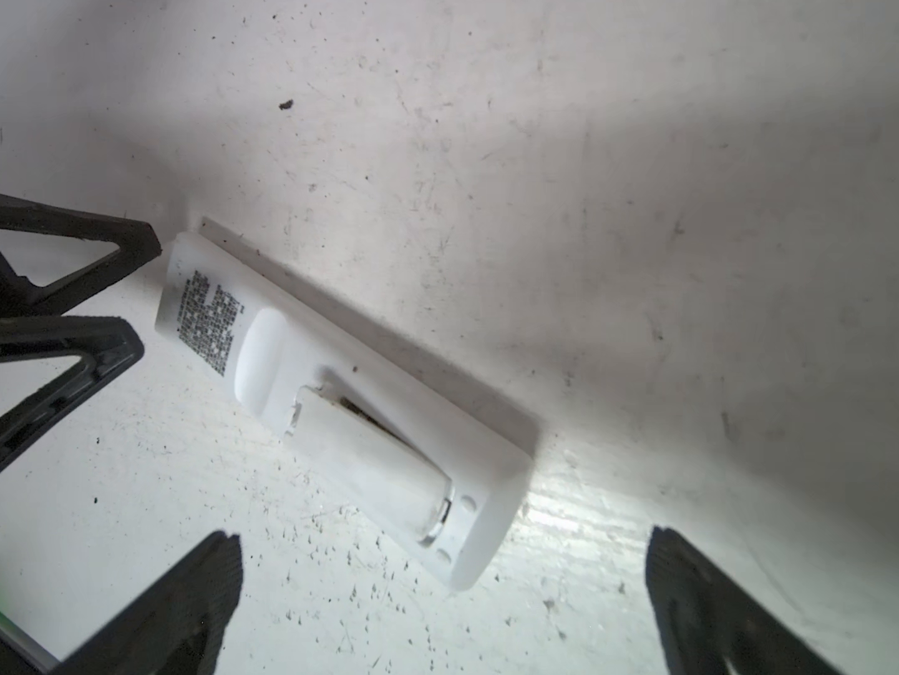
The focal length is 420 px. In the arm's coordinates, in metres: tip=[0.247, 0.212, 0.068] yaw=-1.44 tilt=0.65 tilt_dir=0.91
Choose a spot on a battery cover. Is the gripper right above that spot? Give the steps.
Battery cover: pixel (365, 455)
Where the gripper would land: (496, 487)
Offset right in the image: about -0.046 m
Offset up in the image: about 0.004 m
Image right, in the arm's axes = (cos(yaw), sin(yaw)) = (cos(-1.44), sin(-1.44)) = (0.130, -0.991)
Image up, in the arm's axes = (-sin(yaw), cos(yaw)) = (0.991, 0.130)
Move = offset right * image right + offset up * image up = -0.046 * (0.130, -0.991) + 0.004 * (0.991, 0.130) = (-0.002, 0.046) m
Target = tip + move = (0.247, 0.212) + (-0.002, 0.046) = (0.245, 0.258) m
Length of the move = sqrt((-0.002)^2 + 0.046^2) = 0.046 m
Lined up (within 0.02 m)? 0.046 >= 0.02, so no
